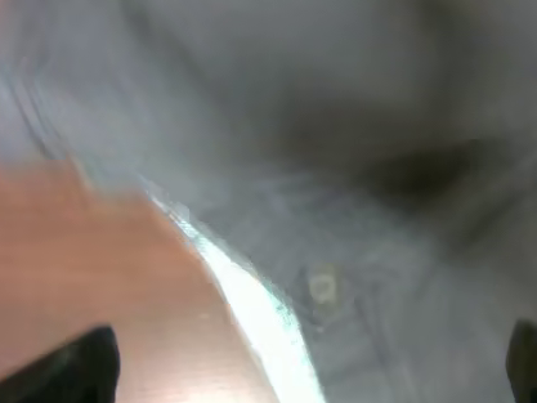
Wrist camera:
Prompt: Would moving the gripper 9 cm in its pointing direction leave it still before the button @ (322,287)?
1) Yes
2) No
Response: 1

Prompt: Is the closest approach of the TCP's axis to the button @ (322,287) within 3 cm?
1) Yes
2) No
Response: 2

